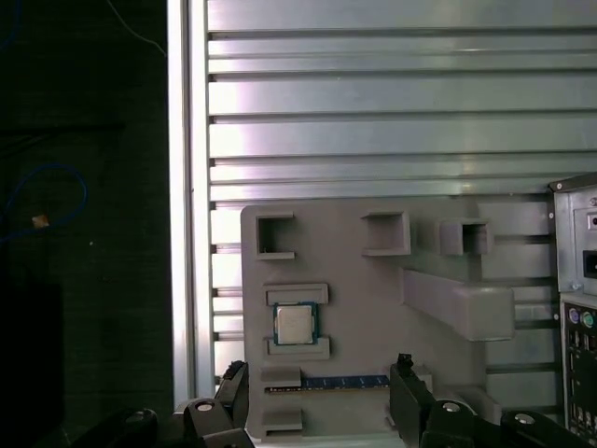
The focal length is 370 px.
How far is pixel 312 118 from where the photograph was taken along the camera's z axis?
1.138ft

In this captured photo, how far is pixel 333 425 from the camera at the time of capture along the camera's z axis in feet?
1.085

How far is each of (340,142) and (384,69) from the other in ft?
0.270

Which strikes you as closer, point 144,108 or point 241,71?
point 241,71

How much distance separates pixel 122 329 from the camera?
1.179 meters

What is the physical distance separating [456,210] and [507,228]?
0.179ft

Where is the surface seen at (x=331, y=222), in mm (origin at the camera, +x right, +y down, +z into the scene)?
(31, -6, 336)

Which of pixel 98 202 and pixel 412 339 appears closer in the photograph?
pixel 412 339

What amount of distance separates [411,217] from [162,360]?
108.6 centimetres

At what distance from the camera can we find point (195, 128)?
1.128 ft

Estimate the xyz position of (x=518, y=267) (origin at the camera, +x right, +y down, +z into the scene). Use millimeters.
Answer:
(208, 36, 345)

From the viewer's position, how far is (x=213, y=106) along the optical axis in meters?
0.345

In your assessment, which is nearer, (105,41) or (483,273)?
(483,273)

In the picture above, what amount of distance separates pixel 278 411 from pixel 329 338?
8.0 cm

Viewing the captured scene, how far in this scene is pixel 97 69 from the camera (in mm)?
1211

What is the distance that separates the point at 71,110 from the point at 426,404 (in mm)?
1418

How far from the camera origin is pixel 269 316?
0.333 m

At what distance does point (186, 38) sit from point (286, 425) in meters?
0.360

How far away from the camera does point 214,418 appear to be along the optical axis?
101 millimetres

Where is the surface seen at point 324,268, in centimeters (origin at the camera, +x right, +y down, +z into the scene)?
(2.4, 3.5, 33.5)

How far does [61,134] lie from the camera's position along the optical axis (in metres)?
1.205
